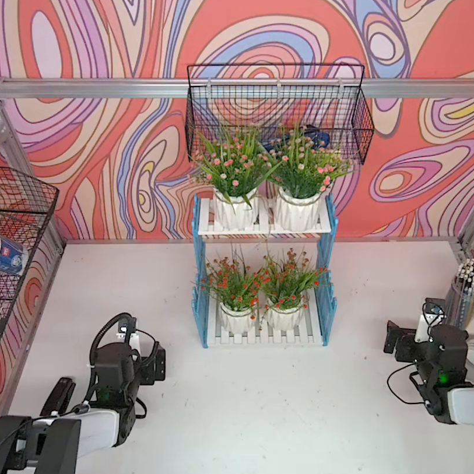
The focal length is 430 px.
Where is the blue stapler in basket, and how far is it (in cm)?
(317, 137), 87.3 cm
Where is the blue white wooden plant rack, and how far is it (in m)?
(269, 283), 0.928 m
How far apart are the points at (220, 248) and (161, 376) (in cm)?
47.3
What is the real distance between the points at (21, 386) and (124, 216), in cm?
51.1
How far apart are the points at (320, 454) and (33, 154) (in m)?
0.947
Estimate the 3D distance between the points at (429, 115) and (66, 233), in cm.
100.5
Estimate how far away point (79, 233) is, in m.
1.245
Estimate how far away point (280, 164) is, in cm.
76.2
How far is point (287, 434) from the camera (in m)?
0.884
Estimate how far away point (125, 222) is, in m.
1.214
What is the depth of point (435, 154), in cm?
106.2
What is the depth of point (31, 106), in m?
0.952
